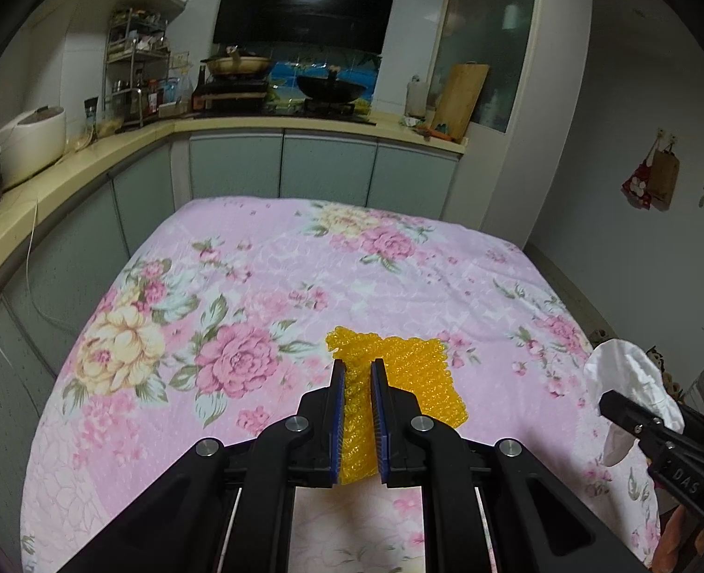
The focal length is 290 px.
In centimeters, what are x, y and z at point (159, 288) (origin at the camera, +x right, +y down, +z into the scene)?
(-21.3, 0.0, 26.7)

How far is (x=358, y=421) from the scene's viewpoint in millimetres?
103

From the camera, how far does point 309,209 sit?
0.45 m

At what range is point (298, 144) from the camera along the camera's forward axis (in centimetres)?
96.8

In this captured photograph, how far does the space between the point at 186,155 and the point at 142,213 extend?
0.33m

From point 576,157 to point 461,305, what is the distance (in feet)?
7.74

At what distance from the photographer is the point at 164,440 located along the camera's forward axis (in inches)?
6.11

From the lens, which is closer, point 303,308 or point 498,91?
point 303,308

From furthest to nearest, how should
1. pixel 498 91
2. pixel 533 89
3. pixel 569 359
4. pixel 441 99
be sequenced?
pixel 441 99
pixel 498 91
pixel 533 89
pixel 569 359

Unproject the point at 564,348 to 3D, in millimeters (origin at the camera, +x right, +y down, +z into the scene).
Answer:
(280, 79, 297)

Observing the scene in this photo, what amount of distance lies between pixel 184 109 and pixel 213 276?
1.24 m

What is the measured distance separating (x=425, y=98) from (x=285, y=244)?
4.758 feet

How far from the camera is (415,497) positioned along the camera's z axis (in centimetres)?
15.8

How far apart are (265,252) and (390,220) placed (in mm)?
223

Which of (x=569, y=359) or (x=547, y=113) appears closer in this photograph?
(x=569, y=359)

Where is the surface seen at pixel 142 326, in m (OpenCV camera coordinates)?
(-0.209, 0.037, 0.229)

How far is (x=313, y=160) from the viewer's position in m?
1.02

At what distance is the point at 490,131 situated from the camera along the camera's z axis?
0.91 m

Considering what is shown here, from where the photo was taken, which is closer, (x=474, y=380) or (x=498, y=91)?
(x=474, y=380)

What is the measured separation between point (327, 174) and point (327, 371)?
981mm

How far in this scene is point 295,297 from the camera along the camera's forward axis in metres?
0.30

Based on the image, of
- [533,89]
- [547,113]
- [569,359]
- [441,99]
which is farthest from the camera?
[441,99]

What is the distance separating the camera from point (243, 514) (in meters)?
0.04
